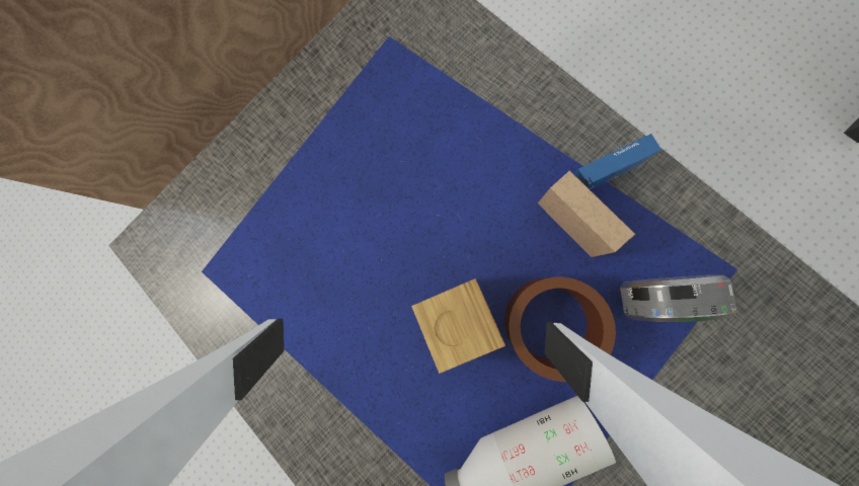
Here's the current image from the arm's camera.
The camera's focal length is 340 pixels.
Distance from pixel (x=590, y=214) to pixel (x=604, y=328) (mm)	108 mm
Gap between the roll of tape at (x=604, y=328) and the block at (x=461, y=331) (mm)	7 mm
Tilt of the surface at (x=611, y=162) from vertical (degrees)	90°
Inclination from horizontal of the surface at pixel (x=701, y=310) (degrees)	4°
